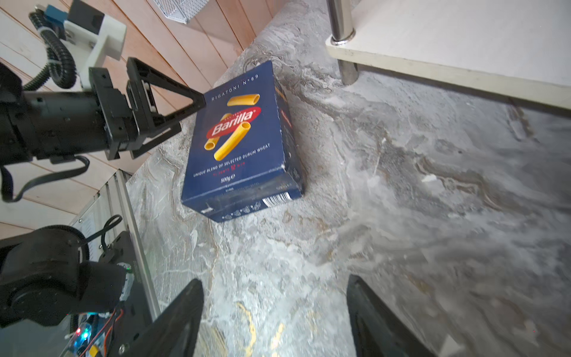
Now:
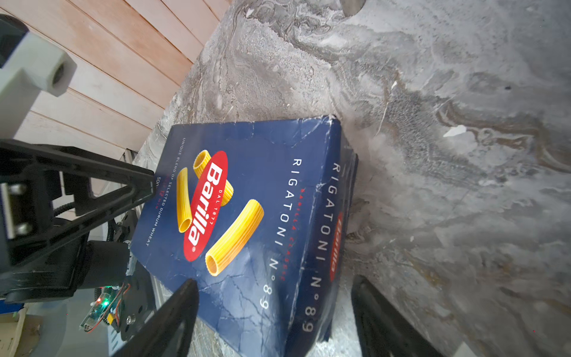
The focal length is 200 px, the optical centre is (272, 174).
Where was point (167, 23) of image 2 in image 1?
[181, 61]
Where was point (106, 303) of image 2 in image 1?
[86, 334]
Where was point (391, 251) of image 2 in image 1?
[390, 267]
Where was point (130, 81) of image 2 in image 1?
hidden
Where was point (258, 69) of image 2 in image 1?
hidden
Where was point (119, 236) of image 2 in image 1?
[111, 259]
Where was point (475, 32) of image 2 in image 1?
[436, 112]
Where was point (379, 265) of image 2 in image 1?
[382, 278]
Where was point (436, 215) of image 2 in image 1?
[421, 238]
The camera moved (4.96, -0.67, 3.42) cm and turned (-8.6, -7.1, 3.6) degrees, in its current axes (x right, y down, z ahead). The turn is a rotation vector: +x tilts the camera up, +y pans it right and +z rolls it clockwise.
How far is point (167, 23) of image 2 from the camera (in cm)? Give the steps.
Match in image 1: (181, 61)
Lens distortion: small, but non-square pixels can throw off triangulation
Estimated depth ≈ 45.1 cm
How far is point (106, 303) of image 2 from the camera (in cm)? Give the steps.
Match in image 1: (86, 334)
Lens distortion: small, but non-square pixels can throw off triangulation
Estimated depth ≈ 32.7 cm
